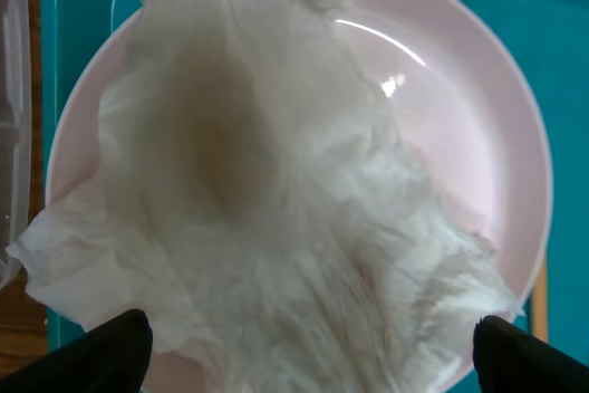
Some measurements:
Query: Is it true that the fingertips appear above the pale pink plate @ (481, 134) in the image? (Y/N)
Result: N
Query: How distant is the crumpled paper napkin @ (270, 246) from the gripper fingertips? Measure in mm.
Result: ~52 mm
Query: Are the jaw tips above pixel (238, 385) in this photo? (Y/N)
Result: Y
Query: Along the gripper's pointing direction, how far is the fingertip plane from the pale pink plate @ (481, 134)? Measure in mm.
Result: ~79 mm
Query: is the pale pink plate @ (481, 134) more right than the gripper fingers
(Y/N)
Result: Y
